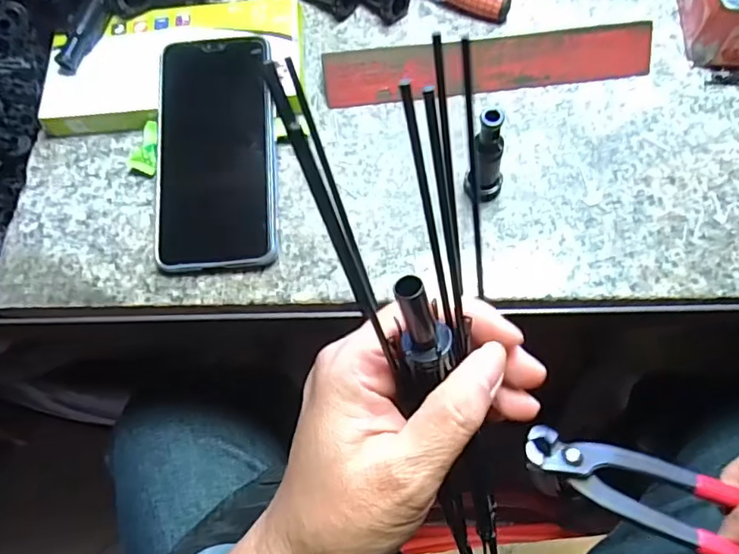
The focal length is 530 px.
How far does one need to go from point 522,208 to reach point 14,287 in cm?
32.5

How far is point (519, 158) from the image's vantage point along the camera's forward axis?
1.157 ft

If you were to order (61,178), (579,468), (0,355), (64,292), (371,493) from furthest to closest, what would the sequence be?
1. (0,355)
2. (61,178)
3. (64,292)
4. (579,468)
5. (371,493)

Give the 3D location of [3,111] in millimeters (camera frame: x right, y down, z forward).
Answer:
(-251, -115, 385)

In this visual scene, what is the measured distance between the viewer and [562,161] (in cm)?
34.8

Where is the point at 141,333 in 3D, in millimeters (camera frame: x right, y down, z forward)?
(-297, 74, 722)

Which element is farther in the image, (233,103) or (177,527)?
(177,527)

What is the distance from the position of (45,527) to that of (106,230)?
1.001 meters

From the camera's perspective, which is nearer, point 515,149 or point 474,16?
point 515,149

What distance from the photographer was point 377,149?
14.37 inches

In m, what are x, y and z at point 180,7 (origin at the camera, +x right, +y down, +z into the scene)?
(-0.139, -0.201, 0.403)

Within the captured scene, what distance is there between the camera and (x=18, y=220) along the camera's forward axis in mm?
367

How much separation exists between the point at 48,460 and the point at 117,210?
955 millimetres

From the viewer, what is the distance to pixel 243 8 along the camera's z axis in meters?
0.397

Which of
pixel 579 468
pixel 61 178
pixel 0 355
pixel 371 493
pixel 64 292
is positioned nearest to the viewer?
pixel 371 493

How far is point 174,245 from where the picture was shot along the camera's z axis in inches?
13.29

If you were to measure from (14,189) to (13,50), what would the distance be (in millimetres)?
105

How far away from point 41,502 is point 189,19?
106.1cm

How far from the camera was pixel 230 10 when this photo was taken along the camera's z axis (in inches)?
15.61

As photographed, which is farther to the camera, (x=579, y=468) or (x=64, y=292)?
(x=64, y=292)

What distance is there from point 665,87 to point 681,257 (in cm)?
13.4

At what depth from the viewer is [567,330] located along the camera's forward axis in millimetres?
813

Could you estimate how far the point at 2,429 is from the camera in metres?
0.709
